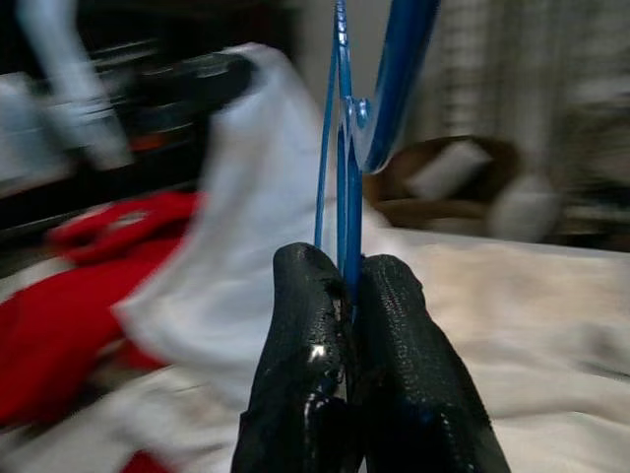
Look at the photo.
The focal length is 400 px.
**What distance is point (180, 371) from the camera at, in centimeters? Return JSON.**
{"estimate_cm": 31.8}

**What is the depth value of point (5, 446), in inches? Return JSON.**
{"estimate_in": 13.8}

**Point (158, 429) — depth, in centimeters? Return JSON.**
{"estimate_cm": 28.0}

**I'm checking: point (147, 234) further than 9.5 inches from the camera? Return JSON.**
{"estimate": true}

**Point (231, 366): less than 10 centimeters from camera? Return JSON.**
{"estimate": false}

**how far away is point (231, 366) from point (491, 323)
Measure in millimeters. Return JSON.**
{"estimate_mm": 259}

